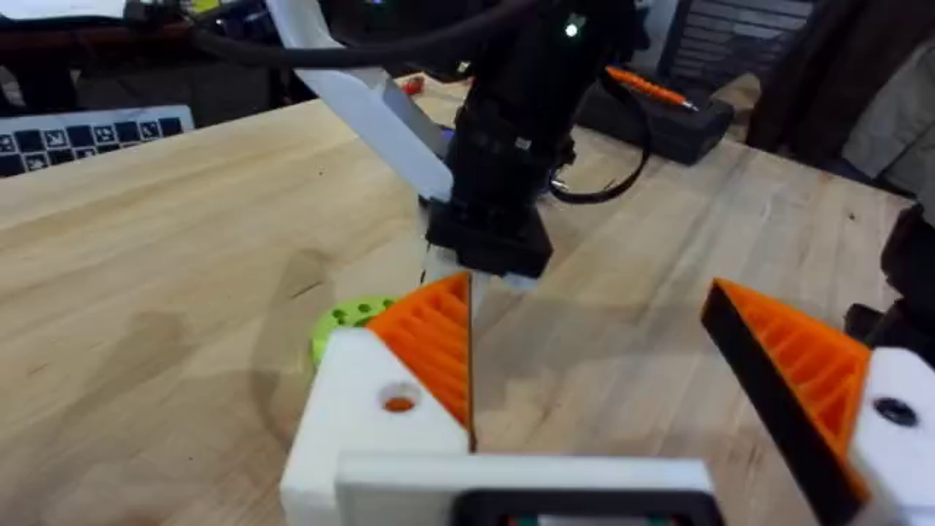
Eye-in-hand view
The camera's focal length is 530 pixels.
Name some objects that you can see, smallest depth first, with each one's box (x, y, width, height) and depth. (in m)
1. lime green plastic object: [310, 297, 84, 70], 0.389 m
2. black box: [577, 85, 156, 80], 0.744 m
3. orange pen: [606, 66, 92, 45], 0.813 m
4. small red object: [402, 76, 23, 20], 0.853 m
5. black and white checkered board: [0, 105, 194, 72], 1.268 m

